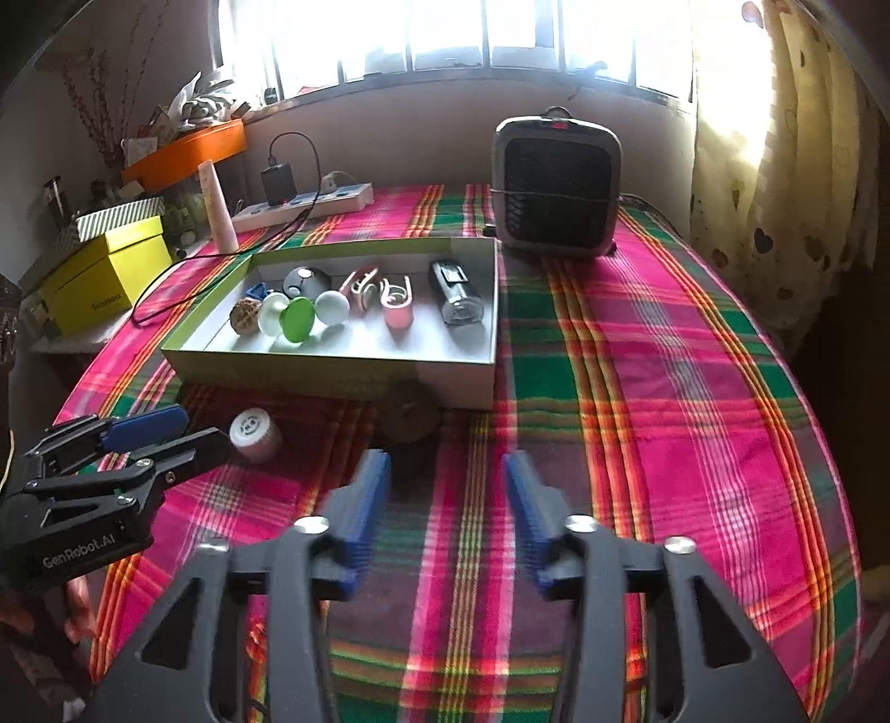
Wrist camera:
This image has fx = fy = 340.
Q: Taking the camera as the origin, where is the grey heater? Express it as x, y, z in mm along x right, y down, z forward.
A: (99, -160, 252)
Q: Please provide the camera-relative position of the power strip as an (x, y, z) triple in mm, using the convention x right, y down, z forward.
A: (-210, -258, 446)
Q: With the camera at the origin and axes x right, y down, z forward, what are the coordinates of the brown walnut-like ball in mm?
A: (-15, 19, 161)
